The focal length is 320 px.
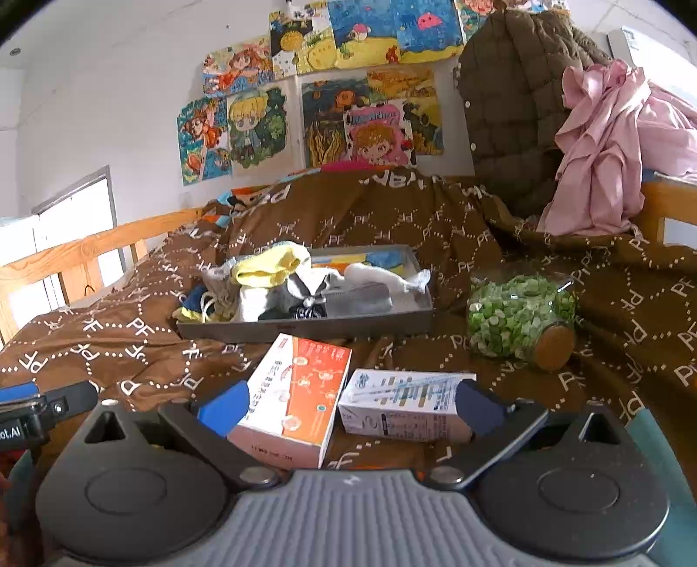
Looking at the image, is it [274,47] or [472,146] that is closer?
[472,146]

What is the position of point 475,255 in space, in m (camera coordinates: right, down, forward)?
(0.226, -0.087, 0.564)

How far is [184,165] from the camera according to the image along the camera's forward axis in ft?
3.942

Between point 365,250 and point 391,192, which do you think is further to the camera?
point 391,192

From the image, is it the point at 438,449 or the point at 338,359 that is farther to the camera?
the point at 338,359

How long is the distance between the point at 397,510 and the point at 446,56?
4.571 feet

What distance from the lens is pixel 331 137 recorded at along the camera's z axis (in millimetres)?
1132

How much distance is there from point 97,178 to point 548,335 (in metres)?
1.956

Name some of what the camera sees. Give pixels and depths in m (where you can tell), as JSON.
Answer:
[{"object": "brown bedspread", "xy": [131, 332], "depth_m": 0.361}, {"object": "orange-and-white box", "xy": [301, 393], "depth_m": 0.258}, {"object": "yellow sock", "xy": [266, 268], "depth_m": 0.417}, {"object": "white box", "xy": [401, 401], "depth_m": 0.255}, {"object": "pink garment", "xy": [610, 144]}, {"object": "grey tray", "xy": [314, 327], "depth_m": 0.408}]

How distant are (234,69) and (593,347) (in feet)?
4.893

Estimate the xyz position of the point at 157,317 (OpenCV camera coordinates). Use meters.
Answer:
(-0.287, 0.022, 0.412)

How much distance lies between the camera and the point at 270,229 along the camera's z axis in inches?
27.82

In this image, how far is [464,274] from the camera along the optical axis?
54.2 cm

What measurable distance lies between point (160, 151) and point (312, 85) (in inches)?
30.00

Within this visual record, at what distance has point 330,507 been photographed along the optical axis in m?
0.048

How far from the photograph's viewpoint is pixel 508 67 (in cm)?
63.3

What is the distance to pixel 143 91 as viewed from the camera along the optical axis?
107.5 cm

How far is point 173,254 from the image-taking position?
2.202ft
